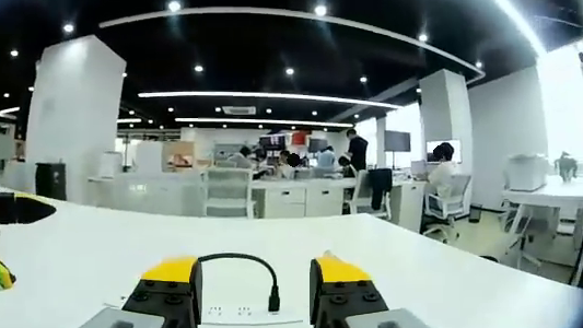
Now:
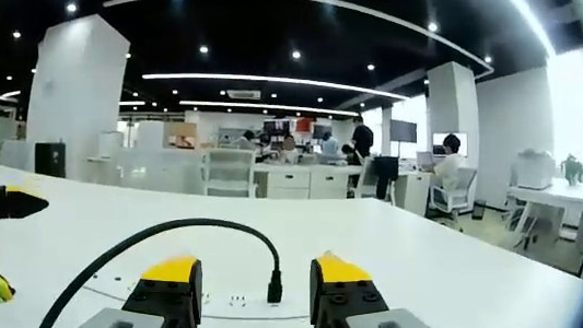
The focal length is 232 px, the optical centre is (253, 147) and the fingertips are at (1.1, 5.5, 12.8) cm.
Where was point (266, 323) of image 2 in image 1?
out of view
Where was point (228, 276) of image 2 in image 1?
[230, 288]
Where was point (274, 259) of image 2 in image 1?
[273, 277]
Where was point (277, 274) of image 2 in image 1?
[275, 289]
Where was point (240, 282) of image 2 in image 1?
[242, 295]
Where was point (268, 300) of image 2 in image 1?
[269, 309]
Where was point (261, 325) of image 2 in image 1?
out of view
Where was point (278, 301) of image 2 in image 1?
[277, 310]
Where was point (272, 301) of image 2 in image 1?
[272, 310]
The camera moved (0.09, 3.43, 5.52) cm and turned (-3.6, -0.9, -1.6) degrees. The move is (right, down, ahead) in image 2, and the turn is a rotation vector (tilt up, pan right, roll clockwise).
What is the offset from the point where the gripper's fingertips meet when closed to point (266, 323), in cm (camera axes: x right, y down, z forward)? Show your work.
Same point in image 1: out of view, so can't triangulate
Depth ≈ 19.0 cm
Right of the camera ≈ 1.3 cm
Down from the camera ≈ 18.3 cm
Offset = (right, down, depth) − fingertips = (1.3, 18.3, 19.0) − (1.1, 5.5, 12.8) = (0.2, 12.8, 6.2) cm
Between the fingers? no
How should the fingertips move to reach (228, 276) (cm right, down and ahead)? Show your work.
Same point in image 1: (230, 288)
Lens distortion: too large to triangulate
Depth ≈ 28.8 cm
Right of the camera ≈ -3.6 cm
Down from the camera ≈ 18.1 cm
Offset = (right, down, depth) − fingertips = (-3.6, 18.1, 28.8) − (1.1, 5.5, 12.8) = (-4.7, 12.6, 16.0) cm
Between the fingers? no
